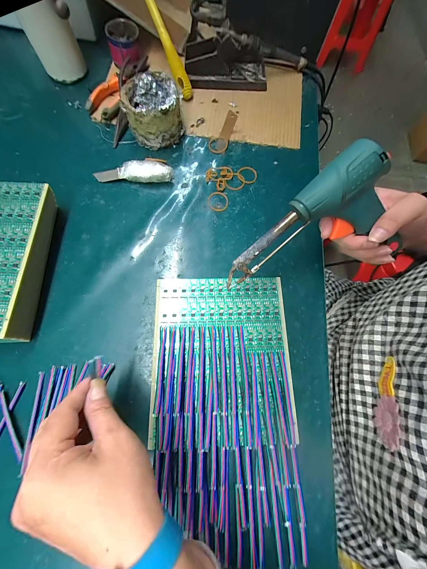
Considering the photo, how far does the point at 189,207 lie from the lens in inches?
13.53

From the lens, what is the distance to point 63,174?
353 mm

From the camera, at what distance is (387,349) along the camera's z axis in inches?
8.53

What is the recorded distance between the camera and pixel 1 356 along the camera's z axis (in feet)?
0.88

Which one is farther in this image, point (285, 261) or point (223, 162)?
point (223, 162)

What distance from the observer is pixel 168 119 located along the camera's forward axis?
13.39 inches

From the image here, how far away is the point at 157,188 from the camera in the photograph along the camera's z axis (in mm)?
363

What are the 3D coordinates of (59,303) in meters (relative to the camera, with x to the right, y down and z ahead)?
(-0.198, 0.025, 0.293)

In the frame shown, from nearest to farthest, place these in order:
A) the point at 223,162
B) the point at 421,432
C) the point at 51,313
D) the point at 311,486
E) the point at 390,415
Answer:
the point at 421,432 < the point at 390,415 < the point at 311,486 < the point at 51,313 < the point at 223,162

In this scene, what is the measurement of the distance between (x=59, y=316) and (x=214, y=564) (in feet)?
0.93

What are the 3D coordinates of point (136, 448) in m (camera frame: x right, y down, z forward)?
(-0.055, 0.119, 0.164)

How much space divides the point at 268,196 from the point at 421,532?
0.37 meters

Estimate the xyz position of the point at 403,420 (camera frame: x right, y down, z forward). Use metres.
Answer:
(0.144, 0.103, 0.173)

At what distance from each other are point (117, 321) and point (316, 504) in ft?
0.97

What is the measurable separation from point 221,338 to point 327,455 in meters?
0.17

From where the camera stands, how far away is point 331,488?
245 mm

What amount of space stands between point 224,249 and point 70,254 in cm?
21.4

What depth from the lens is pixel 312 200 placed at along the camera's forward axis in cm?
22.3

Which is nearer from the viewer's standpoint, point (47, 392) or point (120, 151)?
point (47, 392)

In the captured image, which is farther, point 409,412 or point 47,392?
point 47,392

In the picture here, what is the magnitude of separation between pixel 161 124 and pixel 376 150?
289 mm

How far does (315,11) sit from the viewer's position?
48.8cm

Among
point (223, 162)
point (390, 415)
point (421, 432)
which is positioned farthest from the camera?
point (223, 162)
